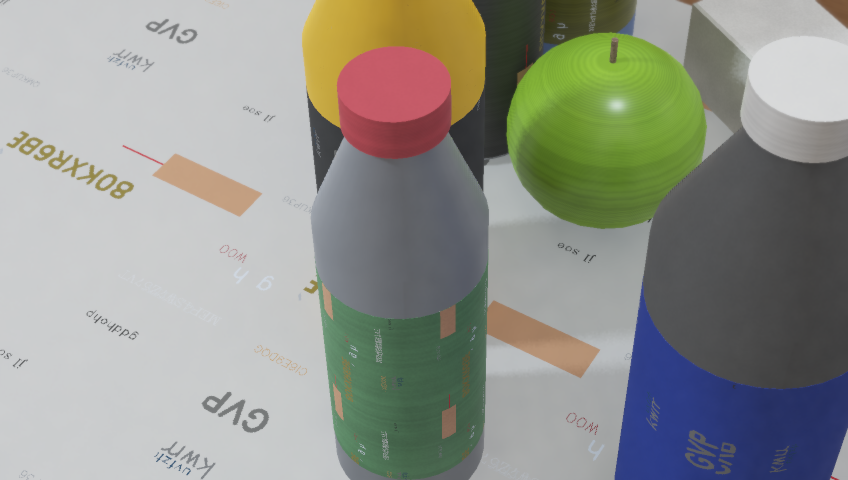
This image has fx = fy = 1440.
The bottle at pixel (402, 276) is at a depth of 39.6 cm.
In camera coordinates, the surface at (334, 296) has a depth of 41.4 cm.
With the surface at (702, 179) set to zero depth, the surface at (218, 321) sits at 17.2 cm.
Of the surface at (297, 10) and the surface at (514, 164), the camera is closer to the surface at (514, 164).
